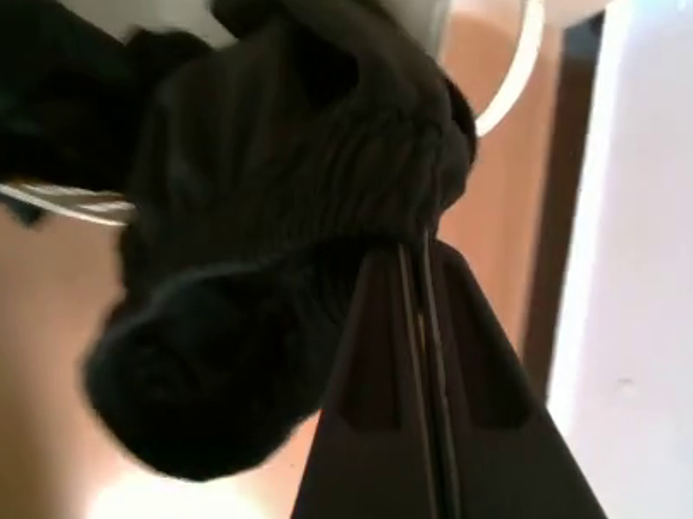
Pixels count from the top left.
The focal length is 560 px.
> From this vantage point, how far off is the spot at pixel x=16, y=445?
652 mm
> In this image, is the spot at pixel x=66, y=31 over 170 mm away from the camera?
Yes
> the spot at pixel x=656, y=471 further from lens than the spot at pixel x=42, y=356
No
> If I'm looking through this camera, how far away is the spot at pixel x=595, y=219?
663 mm
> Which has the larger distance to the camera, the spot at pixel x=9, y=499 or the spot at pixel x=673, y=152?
The spot at pixel x=9, y=499
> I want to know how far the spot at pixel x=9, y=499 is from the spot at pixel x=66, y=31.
535 mm
